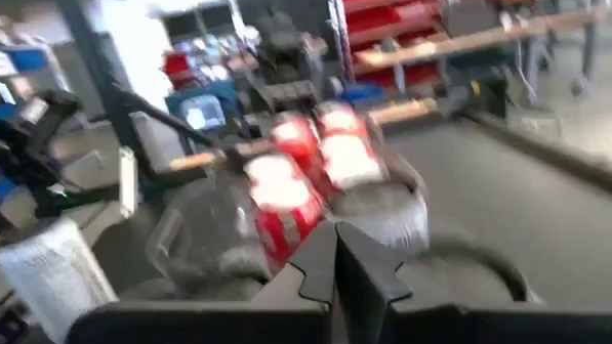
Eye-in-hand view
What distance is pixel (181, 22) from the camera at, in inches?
144.8 in
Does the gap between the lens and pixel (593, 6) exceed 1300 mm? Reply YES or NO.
YES
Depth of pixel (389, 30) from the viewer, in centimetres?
359.1 cm
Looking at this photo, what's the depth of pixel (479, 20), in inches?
116.2 in
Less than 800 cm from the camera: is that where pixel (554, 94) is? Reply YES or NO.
YES
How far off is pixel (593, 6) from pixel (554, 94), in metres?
0.819 m
